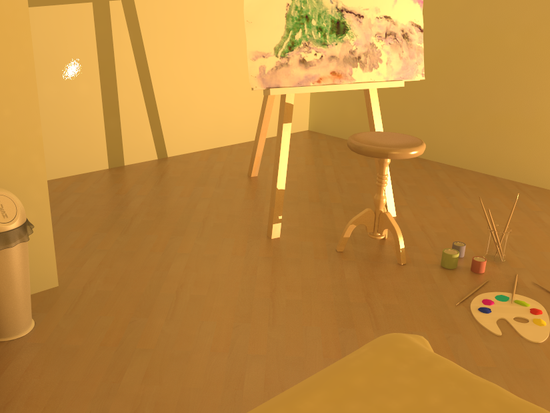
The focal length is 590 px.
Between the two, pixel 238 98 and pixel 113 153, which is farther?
pixel 238 98

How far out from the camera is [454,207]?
3514 mm

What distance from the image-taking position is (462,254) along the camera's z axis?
2844 millimetres

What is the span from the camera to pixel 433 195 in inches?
147

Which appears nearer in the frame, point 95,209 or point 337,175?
point 95,209

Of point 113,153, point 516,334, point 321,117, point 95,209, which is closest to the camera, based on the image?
point 516,334

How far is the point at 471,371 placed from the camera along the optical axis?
6.54ft

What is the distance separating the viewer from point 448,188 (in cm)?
386

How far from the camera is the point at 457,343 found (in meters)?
2.15

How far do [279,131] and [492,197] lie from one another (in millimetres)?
1569

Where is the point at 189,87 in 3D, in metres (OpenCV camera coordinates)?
(-0.62, -0.87, 4.32)

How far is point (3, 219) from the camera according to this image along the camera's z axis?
1905mm

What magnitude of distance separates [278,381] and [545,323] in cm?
110

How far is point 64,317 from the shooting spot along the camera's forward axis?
7.21 ft

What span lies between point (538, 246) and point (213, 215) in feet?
5.53

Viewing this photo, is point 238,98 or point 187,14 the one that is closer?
point 187,14

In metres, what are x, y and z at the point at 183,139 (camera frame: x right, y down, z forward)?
(-0.69, -0.50, 4.40)

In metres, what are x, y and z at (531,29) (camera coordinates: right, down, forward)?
(1.60, -1.11, 3.78)

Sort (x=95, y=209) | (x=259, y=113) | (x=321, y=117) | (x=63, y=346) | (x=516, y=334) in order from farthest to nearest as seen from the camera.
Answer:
(x=321, y=117), (x=259, y=113), (x=95, y=209), (x=516, y=334), (x=63, y=346)

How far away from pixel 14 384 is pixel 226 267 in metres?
1.07

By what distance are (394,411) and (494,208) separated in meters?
2.64

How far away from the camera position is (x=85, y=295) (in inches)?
93.0

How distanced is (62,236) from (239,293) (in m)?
1.06
